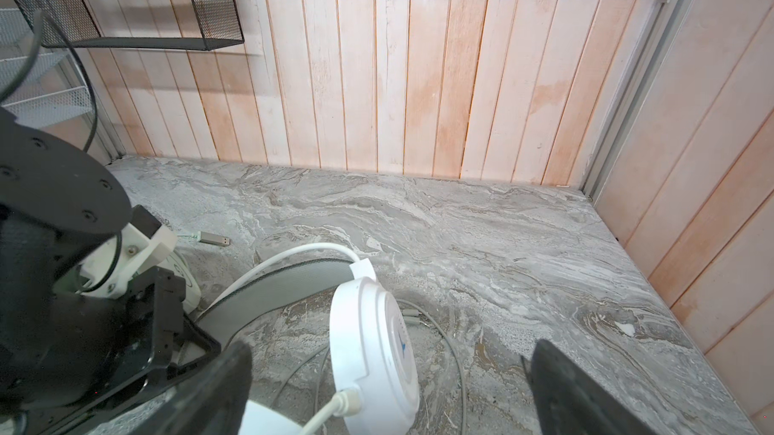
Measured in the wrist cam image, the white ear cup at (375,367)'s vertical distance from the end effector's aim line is 7.6 centimetres down.
